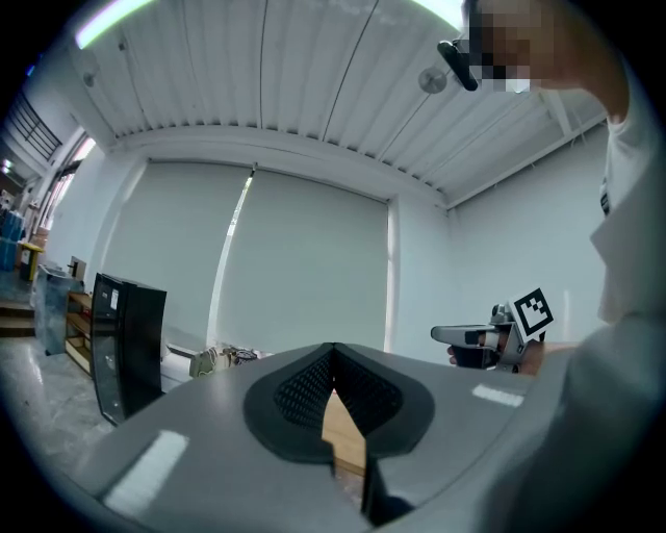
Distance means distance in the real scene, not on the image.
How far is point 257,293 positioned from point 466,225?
266.4 cm

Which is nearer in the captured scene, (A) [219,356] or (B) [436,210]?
(A) [219,356]

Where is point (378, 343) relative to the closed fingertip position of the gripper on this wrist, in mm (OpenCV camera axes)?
(478, 780, 1428)

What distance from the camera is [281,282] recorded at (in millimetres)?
1414

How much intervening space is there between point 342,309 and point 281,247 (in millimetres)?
857

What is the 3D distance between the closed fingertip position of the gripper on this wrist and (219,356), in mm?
1408

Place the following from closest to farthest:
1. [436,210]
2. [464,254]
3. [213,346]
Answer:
[213,346] < [464,254] < [436,210]

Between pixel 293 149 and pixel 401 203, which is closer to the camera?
pixel 293 149

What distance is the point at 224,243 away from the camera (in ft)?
4.349

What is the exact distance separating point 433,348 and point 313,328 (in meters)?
1.386

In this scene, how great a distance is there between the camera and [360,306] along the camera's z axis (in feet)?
5.122

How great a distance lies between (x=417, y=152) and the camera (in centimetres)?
142.5

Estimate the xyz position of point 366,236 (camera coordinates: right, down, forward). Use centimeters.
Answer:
(38.5, -31.9, 172.8)

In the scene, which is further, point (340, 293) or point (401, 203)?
point (401, 203)

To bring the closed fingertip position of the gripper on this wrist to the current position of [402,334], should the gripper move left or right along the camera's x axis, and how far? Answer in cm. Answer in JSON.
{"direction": "right", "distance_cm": 68.7}

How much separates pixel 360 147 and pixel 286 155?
82.8cm

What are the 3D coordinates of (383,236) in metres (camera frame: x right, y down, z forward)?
(0.600, -0.335, 1.788)

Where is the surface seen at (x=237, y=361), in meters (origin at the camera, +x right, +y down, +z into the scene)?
(-0.754, 0.770, 1.019)

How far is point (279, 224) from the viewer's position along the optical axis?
150.3 cm

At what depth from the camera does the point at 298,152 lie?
143.8 cm

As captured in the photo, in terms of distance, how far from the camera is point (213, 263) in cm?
127.1

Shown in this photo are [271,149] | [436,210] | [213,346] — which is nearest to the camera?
[213,346]

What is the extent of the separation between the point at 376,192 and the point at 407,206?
42.6 centimetres

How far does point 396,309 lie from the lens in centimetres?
148.3

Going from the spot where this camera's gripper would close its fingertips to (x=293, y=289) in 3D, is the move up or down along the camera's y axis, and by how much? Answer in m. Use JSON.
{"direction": "down", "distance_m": 0.179}

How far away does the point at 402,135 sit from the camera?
127.7 centimetres

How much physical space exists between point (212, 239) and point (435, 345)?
2.641 meters
